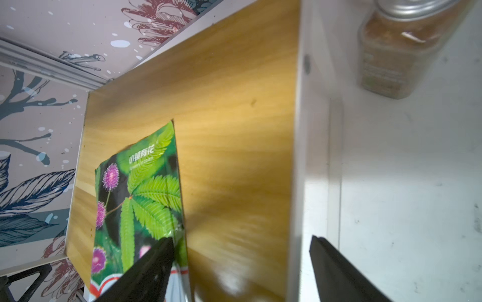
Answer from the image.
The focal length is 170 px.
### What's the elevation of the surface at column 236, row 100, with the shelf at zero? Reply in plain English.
Its height is 0 millimetres.

